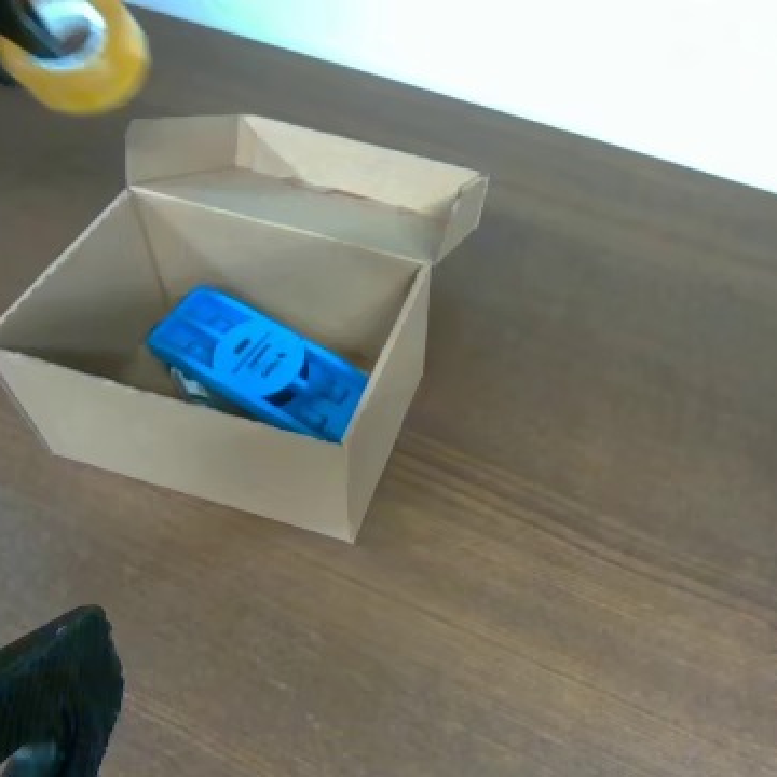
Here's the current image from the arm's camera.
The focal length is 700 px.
Can you tell me how I should move the hand, sideways, vertically and forward or back, to get to the yellow tape roll? [cm] Tell me briefly.
About 15.8 centimetres left, 6.6 centimetres up and 24.3 centimetres forward.
Lateral offset, tool tip to the box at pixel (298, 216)? [cm] Tell me briefly.
Approximately 10.1 centimetres left.
how far do I still have to push forward to be even with the box
[cm] Tell me briefly.
36.5 centimetres forward.
